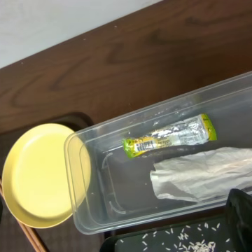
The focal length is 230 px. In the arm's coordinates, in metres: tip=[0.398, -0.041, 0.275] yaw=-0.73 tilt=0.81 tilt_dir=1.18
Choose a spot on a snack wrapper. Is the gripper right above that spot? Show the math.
Snack wrapper: pixel (170, 136)
Going straight down, the gripper lands at: (172, 203)
Offset right in the picture ≈ 0.007 m
Offset up in the picture ≈ 0.095 m
Picture right, in the arm's axes = (cos(yaw), sin(yaw)) = (cos(-0.73), sin(-0.73)) = (0.745, -0.667)
Picture up, in the arm's axes = (-sin(yaw), cos(yaw)) = (0.667, 0.745)
Move = offset right × picture right + offset up × picture up = 0.007 × (0.745, -0.667) + 0.095 × (0.667, 0.745) = (0.069, 0.066) m
New position = tip + move = (0.398, -0.041) + (0.069, 0.066) = (0.467, 0.025) m
Distance to move = √(0.069² + 0.066²) = 0.095 m
Lined up (within 0.02 m)? 0.095 ≥ 0.02, so no
